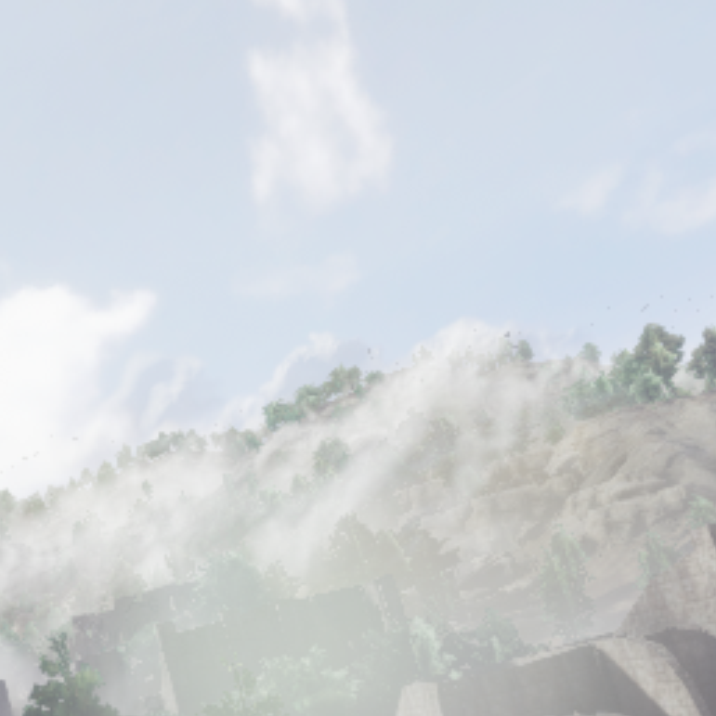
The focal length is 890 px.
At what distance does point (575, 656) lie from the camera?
4914 cm

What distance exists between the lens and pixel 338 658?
216 feet

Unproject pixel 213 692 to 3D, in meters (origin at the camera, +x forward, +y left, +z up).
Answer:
(62.04, 10.46, -24.93)

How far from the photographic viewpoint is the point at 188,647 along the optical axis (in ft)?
206

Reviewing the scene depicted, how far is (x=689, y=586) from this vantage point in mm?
57571

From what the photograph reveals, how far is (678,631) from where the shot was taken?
52592 millimetres

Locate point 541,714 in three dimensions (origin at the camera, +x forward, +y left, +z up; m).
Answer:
(46.80, -9.24, -18.80)

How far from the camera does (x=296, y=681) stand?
184 ft

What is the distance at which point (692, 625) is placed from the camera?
188ft

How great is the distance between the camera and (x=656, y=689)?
153ft

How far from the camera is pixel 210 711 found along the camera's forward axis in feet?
78.3
